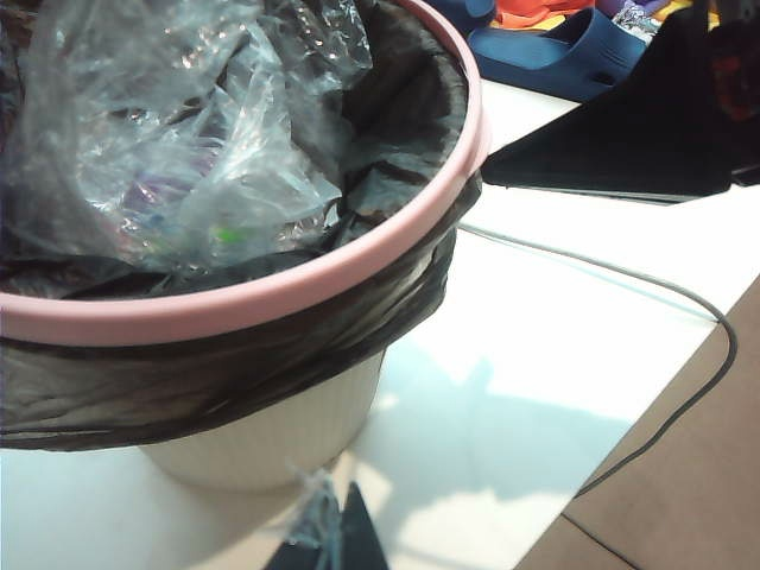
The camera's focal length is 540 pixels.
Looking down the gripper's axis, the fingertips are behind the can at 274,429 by 14.8 cm.
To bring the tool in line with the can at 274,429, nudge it left.
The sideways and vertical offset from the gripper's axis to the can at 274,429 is 5.3 cm left and 12.5 cm down.
